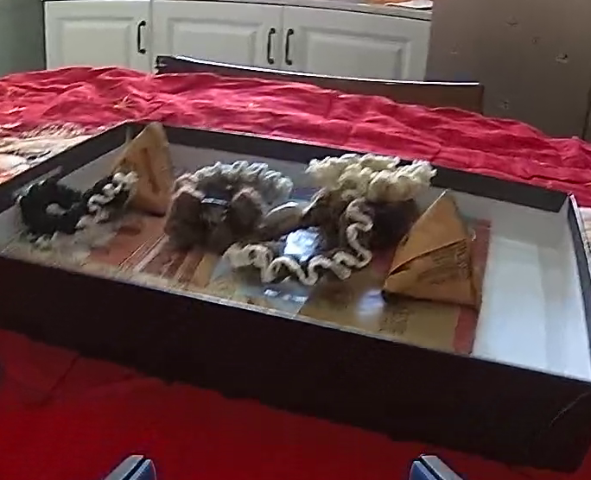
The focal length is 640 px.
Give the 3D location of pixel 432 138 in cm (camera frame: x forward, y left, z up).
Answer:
(60.3, -13.0, 9.8)

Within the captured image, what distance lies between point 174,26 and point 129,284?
1904 mm

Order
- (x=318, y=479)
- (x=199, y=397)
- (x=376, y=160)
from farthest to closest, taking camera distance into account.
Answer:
1. (x=376, y=160)
2. (x=199, y=397)
3. (x=318, y=479)

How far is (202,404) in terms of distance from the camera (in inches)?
9.69

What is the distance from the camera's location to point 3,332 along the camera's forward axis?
0.916 feet

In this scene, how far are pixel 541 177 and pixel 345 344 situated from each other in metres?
0.37

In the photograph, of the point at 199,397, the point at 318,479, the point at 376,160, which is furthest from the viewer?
the point at 376,160

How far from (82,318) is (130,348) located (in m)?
0.03

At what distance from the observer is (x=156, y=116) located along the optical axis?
612mm

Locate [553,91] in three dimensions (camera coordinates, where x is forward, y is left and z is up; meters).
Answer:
(1.380, -0.591, 0.352)

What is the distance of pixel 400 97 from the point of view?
842 millimetres

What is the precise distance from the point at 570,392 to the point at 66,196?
298 mm

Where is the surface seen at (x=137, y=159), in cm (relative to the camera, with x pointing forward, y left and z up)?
(39.0, 9.7, 5.1)

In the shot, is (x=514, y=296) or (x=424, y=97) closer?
(x=514, y=296)

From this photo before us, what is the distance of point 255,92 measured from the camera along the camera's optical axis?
69.5 centimetres

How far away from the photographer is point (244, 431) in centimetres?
23.4

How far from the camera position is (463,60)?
1429 mm

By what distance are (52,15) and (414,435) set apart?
2266mm

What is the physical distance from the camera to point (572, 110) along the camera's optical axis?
1.38 meters

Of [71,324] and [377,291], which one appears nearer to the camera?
[71,324]

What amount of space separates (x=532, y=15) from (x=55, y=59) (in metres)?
1.64

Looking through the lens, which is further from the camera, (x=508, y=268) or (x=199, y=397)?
(x=508, y=268)

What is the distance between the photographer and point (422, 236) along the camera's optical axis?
1.004 feet
